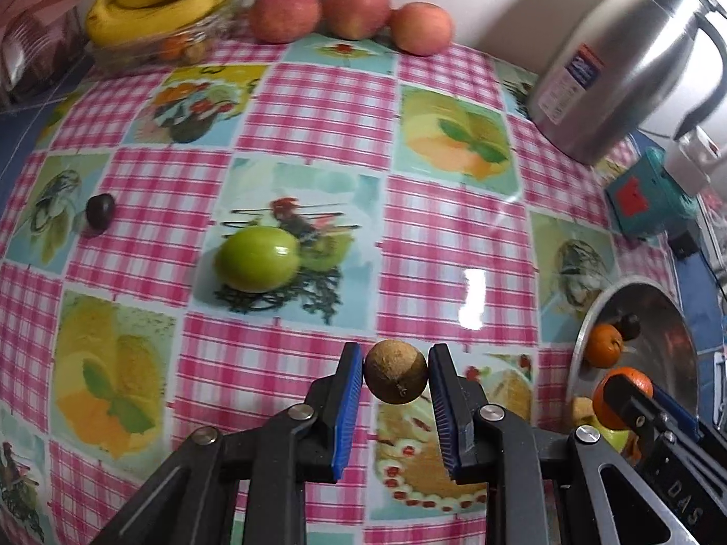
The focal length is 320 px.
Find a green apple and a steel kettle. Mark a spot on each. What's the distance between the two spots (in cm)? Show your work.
Green apple: pixel (260, 259), depth: about 16.2 cm
Steel kettle: pixel (625, 57), depth: about 18.7 cm
Offset across the image: about 34.4 cm
Depth offset = 18.7 - 16.2 = 2.5 cm
Distance = sqrt(offset across the image^2 + depth offset^2) = sqrt(34.4^2 + 2.5^2) = 34.5 cm
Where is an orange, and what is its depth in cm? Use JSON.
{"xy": [604, 346], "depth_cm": 20.2}
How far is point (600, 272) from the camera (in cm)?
25.8
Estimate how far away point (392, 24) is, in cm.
28.0
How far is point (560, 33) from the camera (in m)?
0.302
